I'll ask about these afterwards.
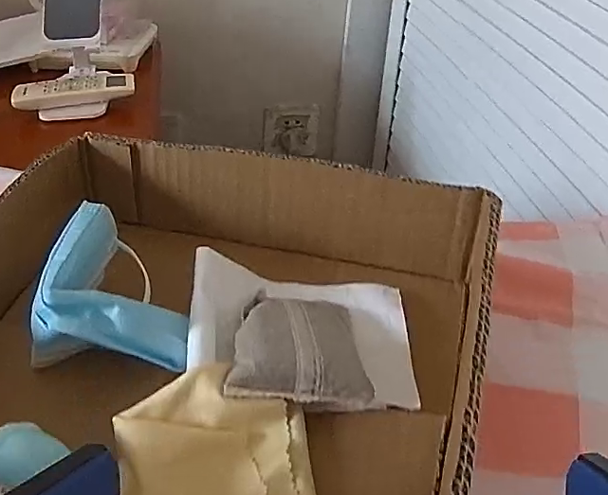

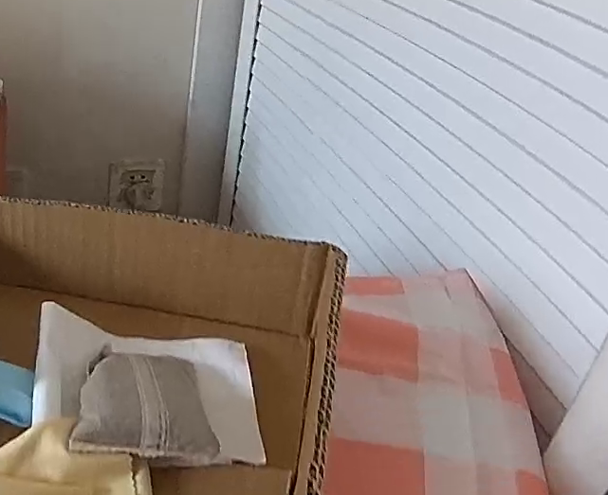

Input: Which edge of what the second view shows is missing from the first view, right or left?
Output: right
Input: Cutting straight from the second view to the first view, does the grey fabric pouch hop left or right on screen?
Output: right
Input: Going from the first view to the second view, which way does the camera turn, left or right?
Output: right
